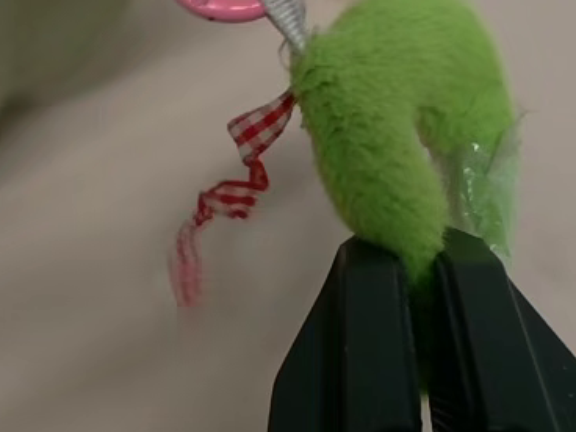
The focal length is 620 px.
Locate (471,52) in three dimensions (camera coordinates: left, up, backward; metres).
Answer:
(-0.032, 0.028, -0.103)

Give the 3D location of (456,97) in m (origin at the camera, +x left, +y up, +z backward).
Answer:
(-0.028, 0.020, -0.099)

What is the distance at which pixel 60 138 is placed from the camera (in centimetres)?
19.1

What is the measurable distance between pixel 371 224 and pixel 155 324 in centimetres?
11.2

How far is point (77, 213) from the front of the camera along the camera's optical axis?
185 millimetres

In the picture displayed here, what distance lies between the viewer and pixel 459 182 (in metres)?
0.10

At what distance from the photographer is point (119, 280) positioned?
181mm

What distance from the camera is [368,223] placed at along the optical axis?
0.268ft

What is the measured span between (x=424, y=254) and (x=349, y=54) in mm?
33

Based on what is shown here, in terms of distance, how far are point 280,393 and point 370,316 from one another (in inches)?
0.50

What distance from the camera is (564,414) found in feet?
0.20

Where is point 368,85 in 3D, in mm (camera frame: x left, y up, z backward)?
(-12, 19, -89)

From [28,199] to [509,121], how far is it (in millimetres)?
134

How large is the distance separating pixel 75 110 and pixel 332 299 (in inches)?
5.76

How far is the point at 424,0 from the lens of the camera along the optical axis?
0.10 meters

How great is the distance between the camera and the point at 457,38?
10.2 cm

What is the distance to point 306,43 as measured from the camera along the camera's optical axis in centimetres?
9.3

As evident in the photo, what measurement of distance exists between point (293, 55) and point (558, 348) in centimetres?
5.7
